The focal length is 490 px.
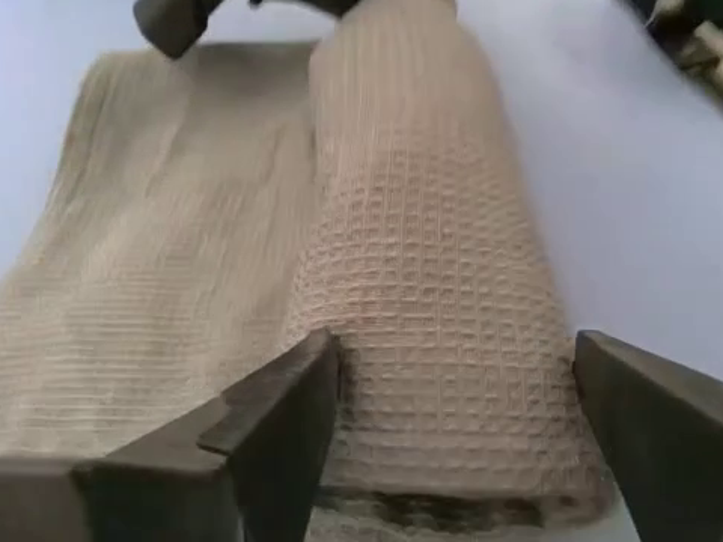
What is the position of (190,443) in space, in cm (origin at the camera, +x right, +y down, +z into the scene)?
(-2.1, 2.1, 6.3)

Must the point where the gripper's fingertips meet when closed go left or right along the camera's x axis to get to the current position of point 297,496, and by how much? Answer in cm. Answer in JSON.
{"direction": "left", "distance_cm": 3.2}

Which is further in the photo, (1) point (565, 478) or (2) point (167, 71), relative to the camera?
(2) point (167, 71)

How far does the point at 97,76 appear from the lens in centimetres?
26.0

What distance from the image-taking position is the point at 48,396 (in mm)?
163

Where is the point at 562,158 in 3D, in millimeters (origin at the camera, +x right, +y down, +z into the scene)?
(80, -45, 187)

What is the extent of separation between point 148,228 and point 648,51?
0.239 metres

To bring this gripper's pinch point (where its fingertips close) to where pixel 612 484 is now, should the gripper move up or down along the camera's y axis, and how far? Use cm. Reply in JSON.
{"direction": "down", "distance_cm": 2.5}

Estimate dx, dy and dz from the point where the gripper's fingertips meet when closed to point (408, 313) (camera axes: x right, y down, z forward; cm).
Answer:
(-1.0, -1.0, 0.4)

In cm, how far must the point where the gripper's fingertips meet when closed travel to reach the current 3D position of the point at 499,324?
1.4

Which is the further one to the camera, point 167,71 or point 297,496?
point 167,71

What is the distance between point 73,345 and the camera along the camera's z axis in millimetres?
172

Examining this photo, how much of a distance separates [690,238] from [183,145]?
0.709 feet

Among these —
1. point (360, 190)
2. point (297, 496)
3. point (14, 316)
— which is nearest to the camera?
point (297, 496)

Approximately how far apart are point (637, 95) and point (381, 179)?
144 millimetres

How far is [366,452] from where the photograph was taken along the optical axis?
0.328 ft

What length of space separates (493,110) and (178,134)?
0.153m

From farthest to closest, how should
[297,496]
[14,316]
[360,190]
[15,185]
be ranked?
1. [15,185]
2. [14,316]
3. [360,190]
4. [297,496]

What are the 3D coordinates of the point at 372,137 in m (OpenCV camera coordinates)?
(0.004, -0.040, 0.146)

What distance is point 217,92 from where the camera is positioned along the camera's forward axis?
0.846ft

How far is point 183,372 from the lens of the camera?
0.160 meters

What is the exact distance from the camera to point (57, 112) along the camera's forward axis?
0.933ft

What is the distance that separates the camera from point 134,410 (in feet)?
0.509

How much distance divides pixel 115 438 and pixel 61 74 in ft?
0.848

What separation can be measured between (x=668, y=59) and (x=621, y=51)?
0.070 ft

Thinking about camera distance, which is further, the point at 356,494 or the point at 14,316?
the point at 14,316

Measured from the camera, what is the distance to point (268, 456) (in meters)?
0.070
